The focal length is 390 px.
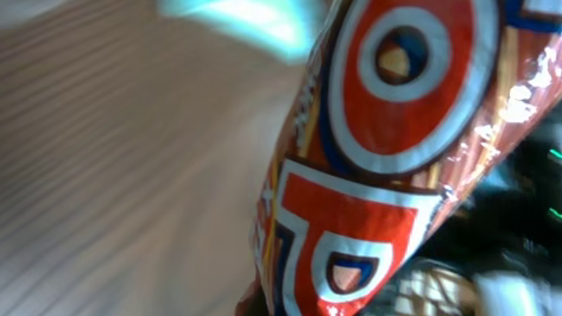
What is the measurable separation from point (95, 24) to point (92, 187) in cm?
8.1

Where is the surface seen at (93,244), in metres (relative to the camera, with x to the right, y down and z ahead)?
(-0.087, 0.040, 0.179)

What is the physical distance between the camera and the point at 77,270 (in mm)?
172

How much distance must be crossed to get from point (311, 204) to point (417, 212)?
1.7 centimetres

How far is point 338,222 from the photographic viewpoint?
64 millimetres

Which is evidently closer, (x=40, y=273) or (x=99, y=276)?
(x=40, y=273)

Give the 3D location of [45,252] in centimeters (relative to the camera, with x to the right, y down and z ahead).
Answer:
(-9.9, 4.0, 16.2)

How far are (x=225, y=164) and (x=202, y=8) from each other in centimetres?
10.0

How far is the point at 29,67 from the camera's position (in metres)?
0.166

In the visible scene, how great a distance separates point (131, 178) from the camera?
0.657 ft

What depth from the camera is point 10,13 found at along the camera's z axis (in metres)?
0.162

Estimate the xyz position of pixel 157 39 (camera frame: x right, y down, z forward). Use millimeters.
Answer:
(-71, -68, 226)

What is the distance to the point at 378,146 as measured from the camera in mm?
61

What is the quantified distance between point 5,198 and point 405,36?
16.2 cm

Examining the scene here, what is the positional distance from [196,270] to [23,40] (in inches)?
5.72

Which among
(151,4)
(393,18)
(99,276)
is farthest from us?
(151,4)

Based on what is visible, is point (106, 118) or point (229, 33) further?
point (229, 33)

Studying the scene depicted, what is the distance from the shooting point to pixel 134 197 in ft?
0.659

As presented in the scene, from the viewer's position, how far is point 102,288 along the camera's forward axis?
0.180m

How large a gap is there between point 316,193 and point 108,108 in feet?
0.529

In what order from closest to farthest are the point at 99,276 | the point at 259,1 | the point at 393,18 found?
the point at 393,18 < the point at 99,276 < the point at 259,1

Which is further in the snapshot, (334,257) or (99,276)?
(99,276)

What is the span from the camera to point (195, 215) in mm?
234
